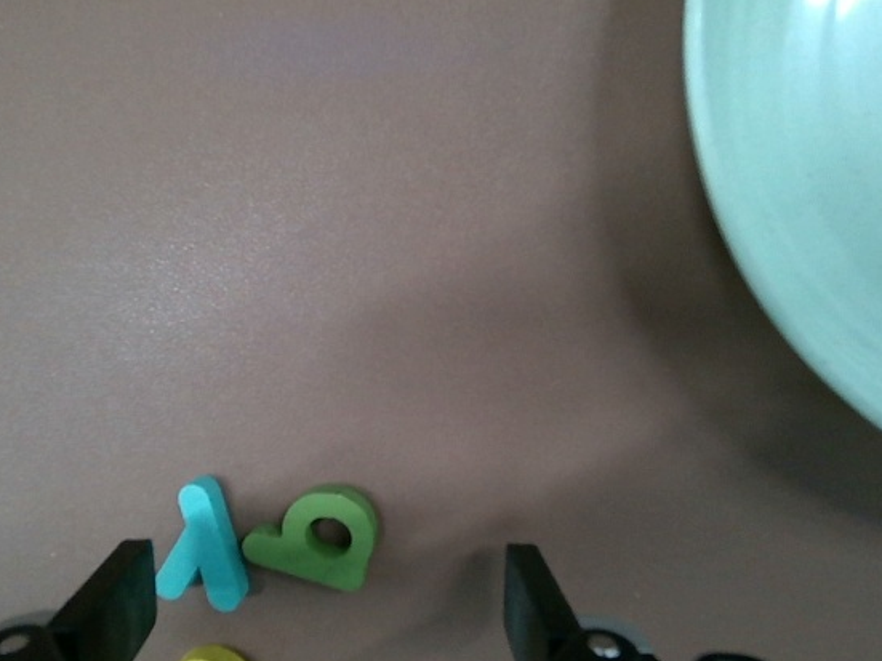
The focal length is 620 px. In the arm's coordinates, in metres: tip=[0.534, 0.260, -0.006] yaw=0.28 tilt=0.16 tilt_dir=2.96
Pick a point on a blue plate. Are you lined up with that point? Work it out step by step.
Blue plate: pixel (783, 21)
Going straight down, the gripper lands at: (336, 560)
Error right in the picture ~ 0.104 m
Error up in the picture ~ 0.128 m
Picture right, in the arm's axes = (cos(yaw), sin(yaw)) = (cos(0.28), sin(0.28)) = (0.961, 0.276)
Picture up, in the arm's axes = (-sin(yaw), cos(yaw)) = (-0.276, 0.961)
Move = error right * picture right + error up * picture up = 0.104 * (0.961, 0.276) + 0.128 * (-0.276, 0.961) = (0.065, 0.152) m
New position = tip + move = (0.534, 0.260) + (0.065, 0.152) = (0.599, 0.412) m
Length of the move = sqrt(0.065**2 + 0.152**2) = 0.165 m
Lined up (within 0.02 m)? 0.165 >= 0.02, so no
